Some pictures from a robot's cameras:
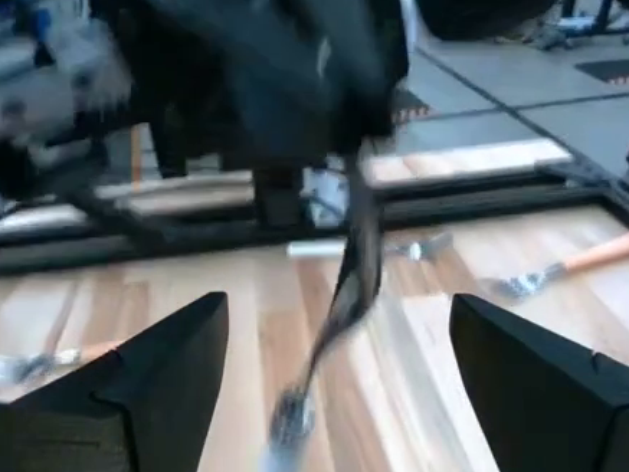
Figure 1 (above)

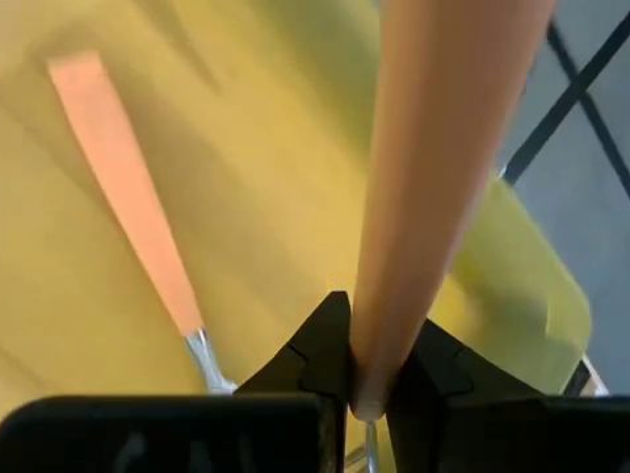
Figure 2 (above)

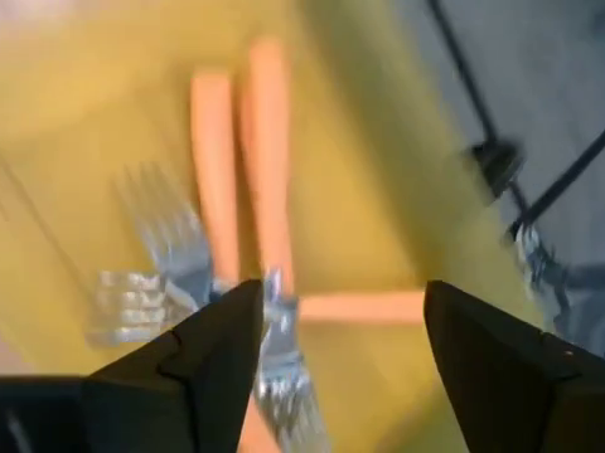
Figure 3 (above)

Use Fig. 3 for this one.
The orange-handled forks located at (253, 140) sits 7.5 in from the camera.
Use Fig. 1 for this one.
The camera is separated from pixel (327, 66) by 3.2 in.
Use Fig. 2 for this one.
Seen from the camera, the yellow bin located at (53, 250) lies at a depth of 6.2 in.
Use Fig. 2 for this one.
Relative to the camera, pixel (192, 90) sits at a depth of 6.8 in.
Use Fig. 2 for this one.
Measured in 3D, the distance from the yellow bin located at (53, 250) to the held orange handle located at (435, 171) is 6.1 in.
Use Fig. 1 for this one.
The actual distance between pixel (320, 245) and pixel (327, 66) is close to 16.7 in.
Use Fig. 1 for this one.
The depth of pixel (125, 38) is 4.5 in.
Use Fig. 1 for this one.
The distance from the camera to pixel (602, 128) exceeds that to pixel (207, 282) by 88.6 in.
